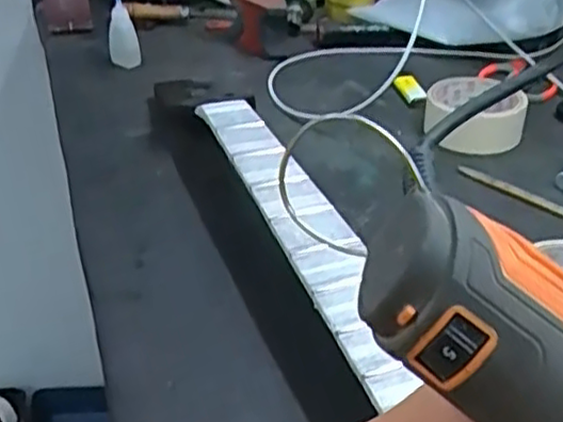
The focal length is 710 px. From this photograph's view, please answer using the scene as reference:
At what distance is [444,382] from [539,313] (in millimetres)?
31

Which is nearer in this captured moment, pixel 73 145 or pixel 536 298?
pixel 536 298

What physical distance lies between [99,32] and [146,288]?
0.477 meters

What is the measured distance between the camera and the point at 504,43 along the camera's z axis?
0.775 metres

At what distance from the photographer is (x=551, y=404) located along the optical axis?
0.172 m

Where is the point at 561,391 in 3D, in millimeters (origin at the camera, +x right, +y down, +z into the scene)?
(69, 45, 171)

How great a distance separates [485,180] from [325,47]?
0.324m

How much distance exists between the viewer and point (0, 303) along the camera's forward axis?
1446 mm

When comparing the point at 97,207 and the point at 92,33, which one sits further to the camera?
the point at 92,33

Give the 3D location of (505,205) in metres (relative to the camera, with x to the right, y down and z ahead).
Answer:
(0.178, -0.005, 0.554)

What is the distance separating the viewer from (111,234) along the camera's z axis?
537 mm

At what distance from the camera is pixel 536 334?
174 mm

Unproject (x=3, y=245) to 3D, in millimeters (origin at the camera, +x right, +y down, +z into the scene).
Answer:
(-520, 65, 1360)

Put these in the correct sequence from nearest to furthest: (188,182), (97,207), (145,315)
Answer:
(145,315)
(97,207)
(188,182)

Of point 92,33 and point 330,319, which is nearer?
point 330,319

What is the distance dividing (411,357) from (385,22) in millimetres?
718

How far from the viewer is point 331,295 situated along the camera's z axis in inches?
15.47

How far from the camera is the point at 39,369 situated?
151.9 cm

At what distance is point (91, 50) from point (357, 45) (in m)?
0.310

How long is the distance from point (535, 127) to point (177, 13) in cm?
48.2

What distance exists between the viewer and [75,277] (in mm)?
1438

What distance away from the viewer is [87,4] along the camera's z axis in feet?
3.100

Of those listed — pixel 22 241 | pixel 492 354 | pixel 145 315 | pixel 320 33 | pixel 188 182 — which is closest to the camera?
pixel 492 354
